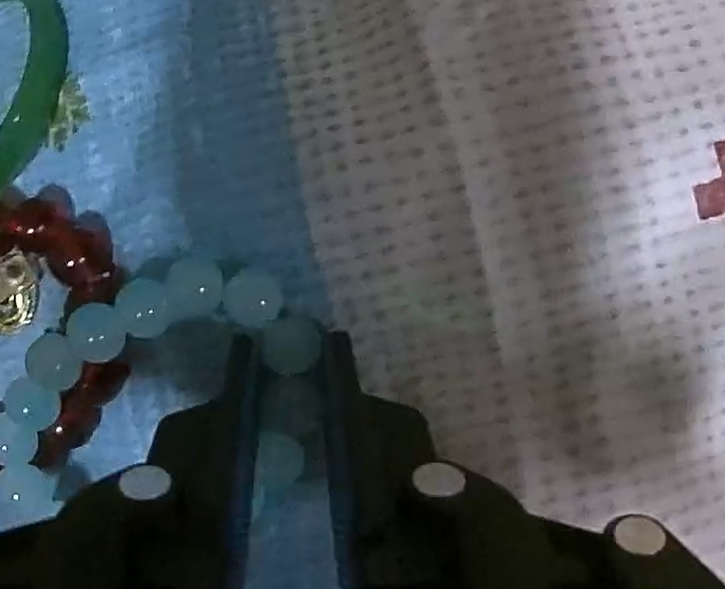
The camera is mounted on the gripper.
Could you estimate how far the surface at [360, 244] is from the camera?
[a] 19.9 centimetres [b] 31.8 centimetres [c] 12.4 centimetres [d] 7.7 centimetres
c
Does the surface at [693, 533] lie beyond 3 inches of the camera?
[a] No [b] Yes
b
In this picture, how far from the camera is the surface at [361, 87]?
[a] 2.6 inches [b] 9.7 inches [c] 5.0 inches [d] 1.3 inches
c
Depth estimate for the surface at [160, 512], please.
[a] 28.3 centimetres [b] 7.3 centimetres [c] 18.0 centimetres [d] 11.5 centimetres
b
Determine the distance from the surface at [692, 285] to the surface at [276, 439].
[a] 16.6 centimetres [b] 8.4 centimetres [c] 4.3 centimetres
b
